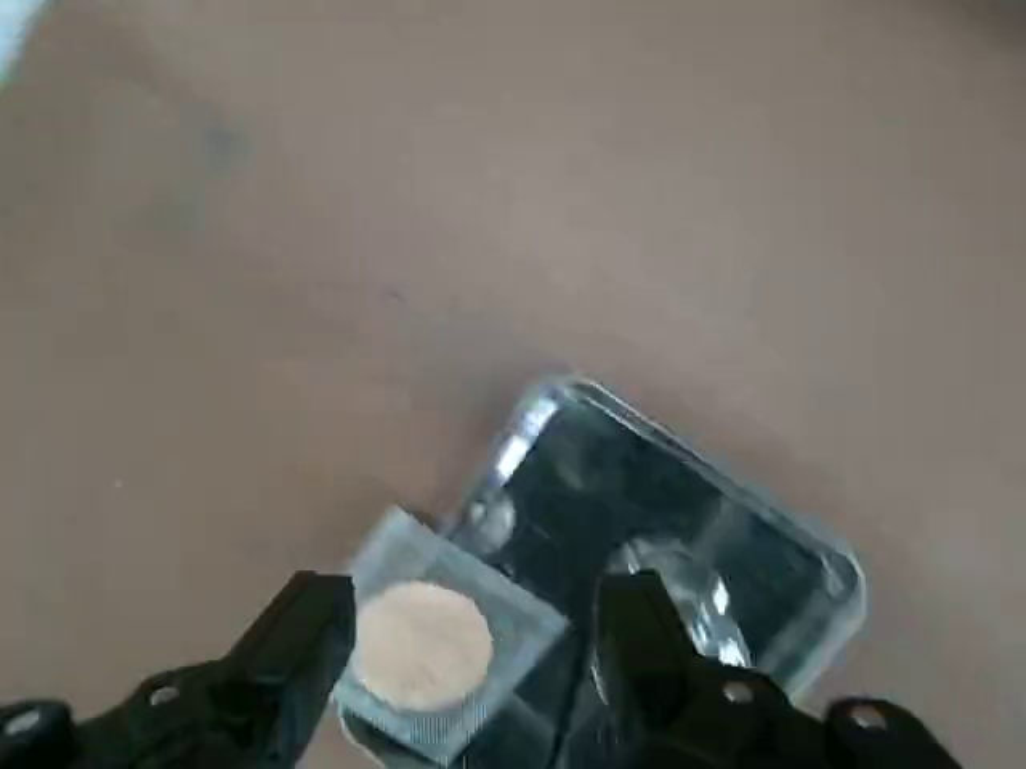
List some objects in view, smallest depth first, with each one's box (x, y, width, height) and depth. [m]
- clear plastic case: [449, 378, 417, 319], 0.360 m
- round beige bandage packet: [353, 582, 139, 129], 0.364 m

